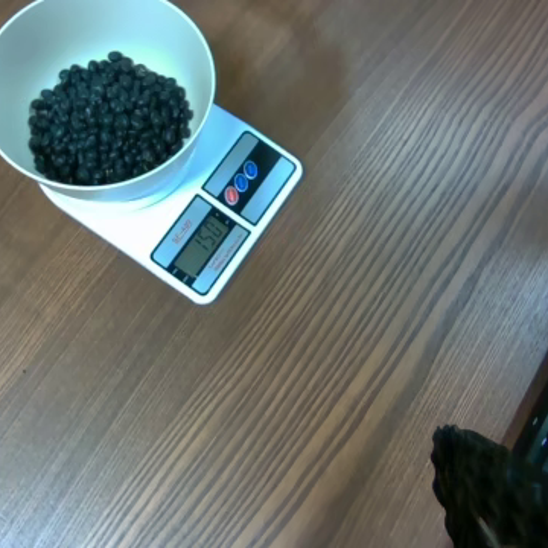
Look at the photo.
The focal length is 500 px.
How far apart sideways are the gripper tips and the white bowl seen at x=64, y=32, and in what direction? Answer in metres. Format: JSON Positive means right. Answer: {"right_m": -0.121}
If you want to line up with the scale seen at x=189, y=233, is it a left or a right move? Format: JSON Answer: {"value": "left"}
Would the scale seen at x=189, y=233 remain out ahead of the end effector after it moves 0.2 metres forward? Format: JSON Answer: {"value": true}
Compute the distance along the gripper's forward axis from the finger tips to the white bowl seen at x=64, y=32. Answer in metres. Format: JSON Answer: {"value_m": 0.361}
